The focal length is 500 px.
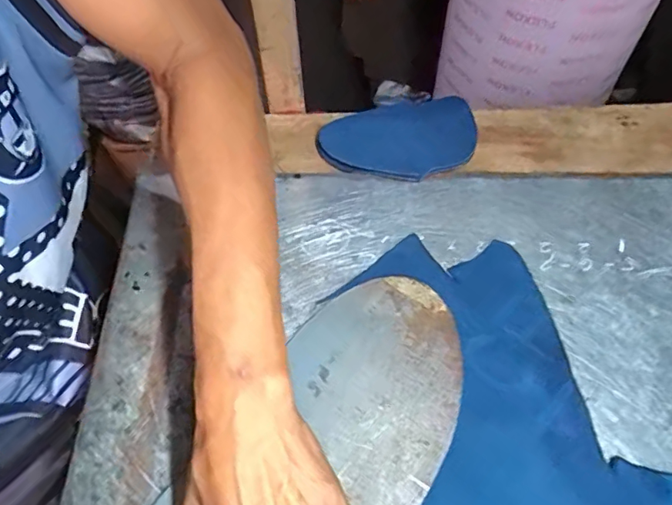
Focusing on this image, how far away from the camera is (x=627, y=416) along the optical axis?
0.39 metres

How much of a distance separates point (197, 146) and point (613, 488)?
1.202ft

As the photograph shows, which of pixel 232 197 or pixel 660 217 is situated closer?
pixel 232 197

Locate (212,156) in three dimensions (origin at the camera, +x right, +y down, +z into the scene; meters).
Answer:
(-0.075, -0.058, 0.302)

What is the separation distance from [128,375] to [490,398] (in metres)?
0.28

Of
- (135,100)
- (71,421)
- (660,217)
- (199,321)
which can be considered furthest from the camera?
(135,100)

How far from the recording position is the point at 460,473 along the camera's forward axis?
0.37 metres

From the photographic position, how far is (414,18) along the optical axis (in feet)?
3.95

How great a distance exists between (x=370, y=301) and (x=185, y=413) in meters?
0.17

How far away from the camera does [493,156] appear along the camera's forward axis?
20.35 inches

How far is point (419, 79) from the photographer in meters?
1.30

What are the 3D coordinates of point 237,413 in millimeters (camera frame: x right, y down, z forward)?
(-55, 89, 282)

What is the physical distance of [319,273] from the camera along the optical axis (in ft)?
1.47

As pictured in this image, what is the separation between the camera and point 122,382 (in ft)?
1.32

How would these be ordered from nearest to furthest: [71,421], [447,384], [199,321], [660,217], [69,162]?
[199,321]
[69,162]
[447,384]
[660,217]
[71,421]

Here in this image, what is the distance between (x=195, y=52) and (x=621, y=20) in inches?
24.79

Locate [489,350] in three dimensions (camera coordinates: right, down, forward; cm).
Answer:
(12.2, 7.7, 40.7)

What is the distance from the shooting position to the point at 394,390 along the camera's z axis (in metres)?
0.40

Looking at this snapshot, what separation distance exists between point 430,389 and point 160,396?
0.21 meters

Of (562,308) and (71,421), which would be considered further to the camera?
(71,421)

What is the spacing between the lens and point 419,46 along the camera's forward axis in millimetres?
1246

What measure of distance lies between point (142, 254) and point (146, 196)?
61 millimetres

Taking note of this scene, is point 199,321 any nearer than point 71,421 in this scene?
Yes
